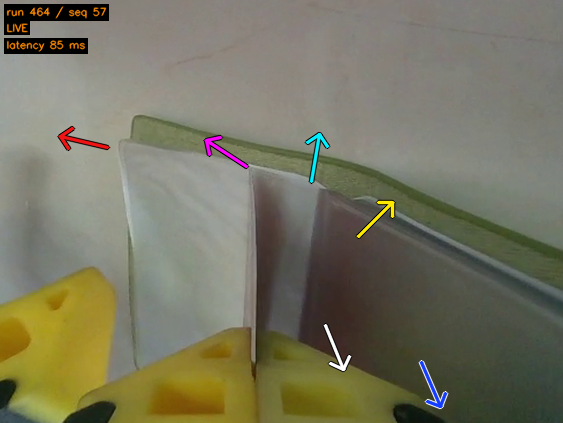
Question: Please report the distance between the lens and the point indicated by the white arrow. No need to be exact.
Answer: The point indicated by the white arrow sits 0.08 m from the camera.

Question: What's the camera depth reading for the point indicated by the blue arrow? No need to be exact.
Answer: The z-distance from the camera to the point indicated by the blue arrow is 0.11 m.

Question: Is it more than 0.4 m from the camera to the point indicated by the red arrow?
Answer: No.

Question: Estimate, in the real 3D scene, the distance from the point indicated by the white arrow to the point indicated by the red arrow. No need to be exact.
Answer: The vector from the point indicated by the white arrow to the point indicated by the red arrow has a length of 0.16 m.

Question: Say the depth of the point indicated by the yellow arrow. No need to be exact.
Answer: The depth of the point indicated by the yellow arrow is 0.11 m.

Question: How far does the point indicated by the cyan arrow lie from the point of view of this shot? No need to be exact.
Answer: The point indicated by the cyan arrow lies at roughly 0.12 m from the camera.

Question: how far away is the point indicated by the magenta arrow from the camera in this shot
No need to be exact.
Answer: The camera sees the point indicated by the magenta arrow at a depth of 0.14 m.

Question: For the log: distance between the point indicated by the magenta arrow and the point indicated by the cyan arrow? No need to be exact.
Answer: A straight line from the point indicated by the magenta arrow to the point indicated by the cyan arrow would be 0.04 m long.

